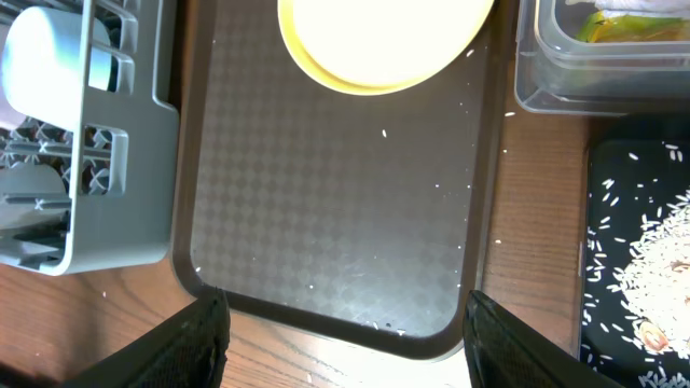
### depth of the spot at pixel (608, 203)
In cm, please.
Estimated at 24.1cm.

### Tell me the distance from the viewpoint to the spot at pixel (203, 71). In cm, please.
Depth: 36.9cm.

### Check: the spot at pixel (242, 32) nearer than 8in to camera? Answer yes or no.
No

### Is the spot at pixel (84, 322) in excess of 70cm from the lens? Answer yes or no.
No

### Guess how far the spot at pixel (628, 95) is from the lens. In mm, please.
It's 228mm away.

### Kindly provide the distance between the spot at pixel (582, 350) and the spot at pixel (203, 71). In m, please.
Close to 0.416m.

